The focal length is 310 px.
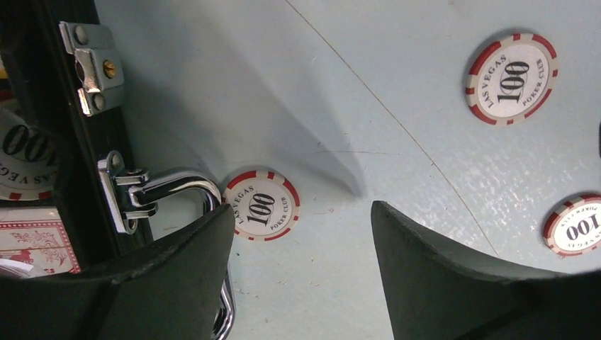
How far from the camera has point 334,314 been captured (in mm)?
190

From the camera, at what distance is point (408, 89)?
5.37 inches

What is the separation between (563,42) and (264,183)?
14.8cm

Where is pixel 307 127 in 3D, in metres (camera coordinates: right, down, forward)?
(0.002, -0.020, 0.141)

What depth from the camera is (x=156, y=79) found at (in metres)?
0.129

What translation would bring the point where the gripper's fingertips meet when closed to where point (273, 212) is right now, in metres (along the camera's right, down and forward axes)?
(-0.012, 0.004, 0.009)

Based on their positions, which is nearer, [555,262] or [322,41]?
[322,41]

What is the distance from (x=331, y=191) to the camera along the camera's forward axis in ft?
0.510

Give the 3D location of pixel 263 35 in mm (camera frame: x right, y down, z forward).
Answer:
(-16, -56, 124)

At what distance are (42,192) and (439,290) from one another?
13.9 centimetres

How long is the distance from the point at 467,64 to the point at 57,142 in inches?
6.37

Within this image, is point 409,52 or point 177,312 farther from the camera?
point 409,52

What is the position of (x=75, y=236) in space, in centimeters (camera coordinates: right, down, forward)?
(-8.1, 2.3, 10.8)

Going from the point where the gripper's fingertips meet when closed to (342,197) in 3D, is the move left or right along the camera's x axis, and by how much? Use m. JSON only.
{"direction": "right", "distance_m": 0.023}

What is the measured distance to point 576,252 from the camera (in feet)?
0.581

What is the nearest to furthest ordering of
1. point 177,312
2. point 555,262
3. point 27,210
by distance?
point 177,312
point 27,210
point 555,262

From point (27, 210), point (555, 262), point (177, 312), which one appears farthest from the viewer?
point (555, 262)

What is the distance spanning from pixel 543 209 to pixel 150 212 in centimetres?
19.9

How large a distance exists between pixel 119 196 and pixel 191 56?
63mm

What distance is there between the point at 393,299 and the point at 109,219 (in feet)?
0.365

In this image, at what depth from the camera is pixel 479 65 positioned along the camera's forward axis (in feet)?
0.431

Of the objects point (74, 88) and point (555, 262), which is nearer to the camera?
point (74, 88)

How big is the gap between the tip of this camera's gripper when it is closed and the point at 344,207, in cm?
2.6

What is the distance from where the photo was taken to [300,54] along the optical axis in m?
0.128

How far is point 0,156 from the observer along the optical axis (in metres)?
0.102

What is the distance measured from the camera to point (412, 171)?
153 mm

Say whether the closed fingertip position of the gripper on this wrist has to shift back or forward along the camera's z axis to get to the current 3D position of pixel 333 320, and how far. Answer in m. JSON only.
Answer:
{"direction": "forward", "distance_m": 0.043}
